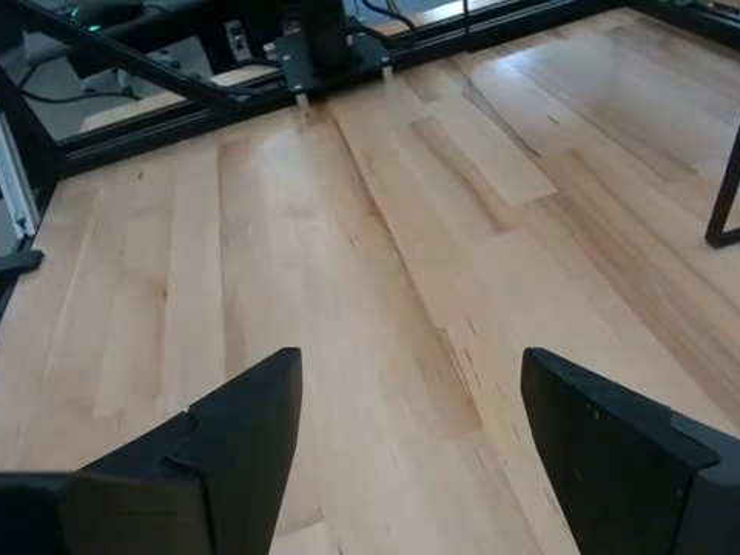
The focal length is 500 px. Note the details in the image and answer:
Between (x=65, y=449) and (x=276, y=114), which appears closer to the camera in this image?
(x=65, y=449)

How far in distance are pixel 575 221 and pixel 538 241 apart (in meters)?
0.033

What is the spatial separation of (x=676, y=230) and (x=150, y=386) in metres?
0.369

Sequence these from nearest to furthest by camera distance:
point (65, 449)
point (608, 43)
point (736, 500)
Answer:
1. point (736, 500)
2. point (65, 449)
3. point (608, 43)

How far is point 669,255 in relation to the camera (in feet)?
1.053

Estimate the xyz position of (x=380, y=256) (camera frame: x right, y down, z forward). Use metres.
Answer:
(0.008, -0.016, 0.378)

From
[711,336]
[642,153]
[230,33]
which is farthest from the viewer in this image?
[230,33]

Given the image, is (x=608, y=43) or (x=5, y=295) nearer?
(x=5, y=295)

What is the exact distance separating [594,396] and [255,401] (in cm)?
5.4

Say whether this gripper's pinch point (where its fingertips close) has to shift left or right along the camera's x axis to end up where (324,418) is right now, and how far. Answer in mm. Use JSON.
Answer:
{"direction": "left", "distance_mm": 38}

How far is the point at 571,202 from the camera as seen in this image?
0.376 metres

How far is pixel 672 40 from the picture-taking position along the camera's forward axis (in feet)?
1.724

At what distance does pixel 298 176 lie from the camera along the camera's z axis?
48.6 centimetres

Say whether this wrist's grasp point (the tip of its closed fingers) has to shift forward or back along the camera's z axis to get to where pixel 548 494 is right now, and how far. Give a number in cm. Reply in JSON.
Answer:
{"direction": "forward", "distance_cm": 12.5}

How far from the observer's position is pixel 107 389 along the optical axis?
0.340m

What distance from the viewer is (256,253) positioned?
413 millimetres

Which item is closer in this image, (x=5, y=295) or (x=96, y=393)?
(x=96, y=393)

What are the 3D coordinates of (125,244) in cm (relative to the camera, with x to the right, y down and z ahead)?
(-22.7, -3.1, 46.5)

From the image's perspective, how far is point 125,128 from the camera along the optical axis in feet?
2.014

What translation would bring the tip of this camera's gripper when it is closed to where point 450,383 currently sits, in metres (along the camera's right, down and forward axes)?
(0.035, 0.042, 0.179)

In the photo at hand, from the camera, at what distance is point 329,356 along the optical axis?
0.320 meters

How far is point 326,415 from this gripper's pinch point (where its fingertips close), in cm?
19.4

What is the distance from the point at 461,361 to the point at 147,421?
19.9 centimetres

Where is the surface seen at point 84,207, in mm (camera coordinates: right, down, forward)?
(-306, -75, 535)

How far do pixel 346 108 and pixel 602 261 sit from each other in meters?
0.350

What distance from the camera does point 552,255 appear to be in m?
0.342

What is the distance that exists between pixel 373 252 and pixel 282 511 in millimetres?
196
